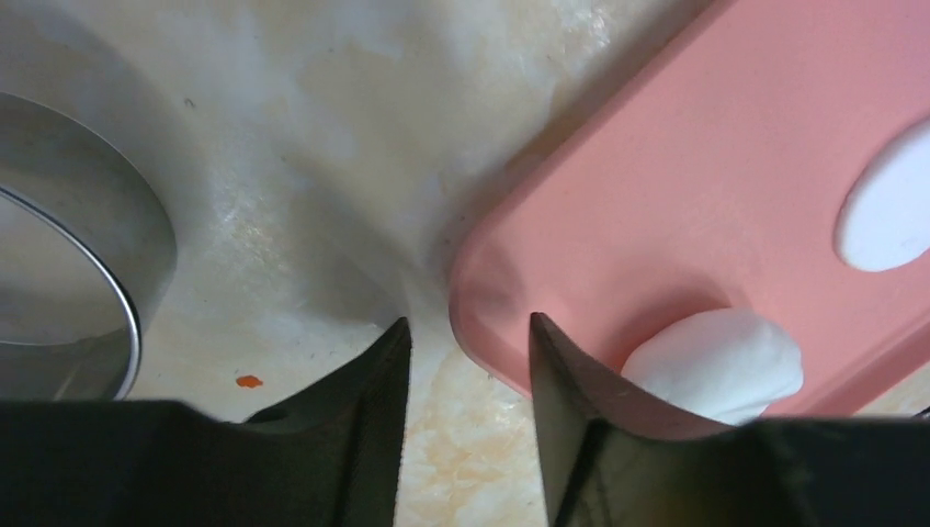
Is the round white dumpling wrapper at <718, 365> left or right of the gripper, and by how much? I need it in metres.
0.08 m to the right, approximately.
Say the depth of the round white dumpling wrapper at <718, 365>. I need it in metres.
The depth is 0.15 m.
How long is a straight line from the fingertips to the dough at <883, 225>? I need it in metres.
Roughly 0.16 m.
